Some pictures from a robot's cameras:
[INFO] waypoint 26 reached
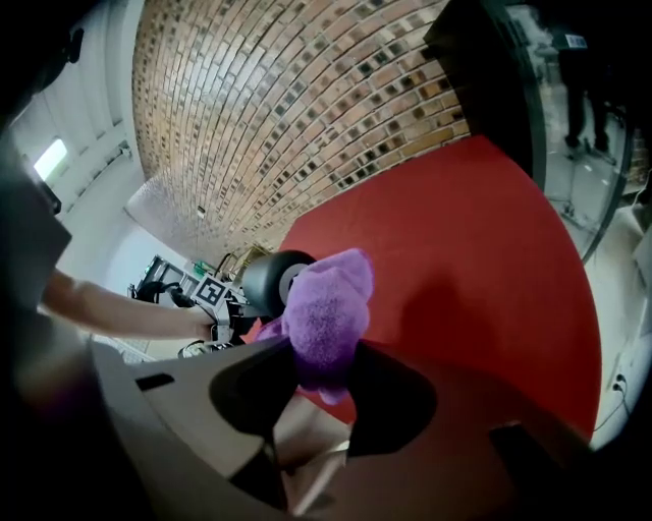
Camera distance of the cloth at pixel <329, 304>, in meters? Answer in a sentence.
The camera sees the cloth at pixel <329, 304> at a depth of 0.088m.
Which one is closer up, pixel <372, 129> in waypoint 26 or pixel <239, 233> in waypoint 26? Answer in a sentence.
Weighing pixel <372, 129> in waypoint 26 against pixel <239, 233> in waypoint 26 for camera distance, the nearer is pixel <372, 129> in waypoint 26.
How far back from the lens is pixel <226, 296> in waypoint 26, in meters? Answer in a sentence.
Along the camera's viewing axis, pixel <226, 296> in waypoint 26 is 0.315m out.
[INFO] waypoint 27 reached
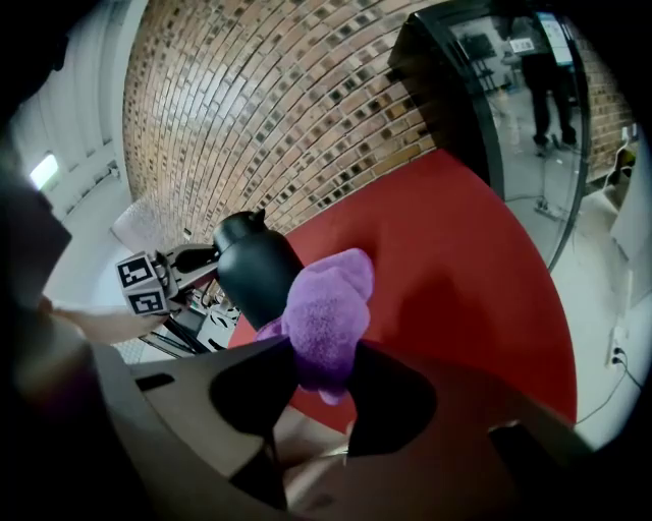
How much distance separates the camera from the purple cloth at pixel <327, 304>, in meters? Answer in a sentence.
The purple cloth at pixel <327, 304> lies at roughly 0.087m from the camera.
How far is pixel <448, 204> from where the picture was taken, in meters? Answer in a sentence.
The picture puts pixel <448, 204> at a depth of 0.225m.
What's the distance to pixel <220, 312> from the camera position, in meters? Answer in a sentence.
The estimated depth of pixel <220, 312> from the camera is 1.965m.
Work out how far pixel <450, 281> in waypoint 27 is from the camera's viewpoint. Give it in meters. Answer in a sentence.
The depth at pixel <450, 281> in waypoint 27 is 0.164m.
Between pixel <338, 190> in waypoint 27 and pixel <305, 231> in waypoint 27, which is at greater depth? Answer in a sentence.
From the camera's viewpoint, the farther of pixel <338, 190> in waypoint 27 and pixel <305, 231> in waypoint 27 is pixel <338, 190> in waypoint 27.
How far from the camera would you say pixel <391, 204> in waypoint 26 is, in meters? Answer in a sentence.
The distance from the camera to pixel <391, 204> in waypoint 26 is 0.332m.
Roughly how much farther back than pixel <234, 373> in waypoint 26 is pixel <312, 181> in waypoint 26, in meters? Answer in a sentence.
The difference in camera distance, pixel <312, 181> in waypoint 26 minus pixel <234, 373> in waypoint 26, is 0.790m.
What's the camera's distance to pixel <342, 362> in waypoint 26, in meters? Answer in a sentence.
The depth of pixel <342, 362> in waypoint 26 is 0.081m.
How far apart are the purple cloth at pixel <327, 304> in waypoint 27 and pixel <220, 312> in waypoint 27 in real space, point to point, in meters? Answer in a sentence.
Taking depth into account, the purple cloth at pixel <327, 304> in waypoint 27 and pixel <220, 312> in waypoint 27 are 2.561m apart.
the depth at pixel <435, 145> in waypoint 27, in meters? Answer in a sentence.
The range from the camera to pixel <435, 145> in waypoint 27 is 0.471m.
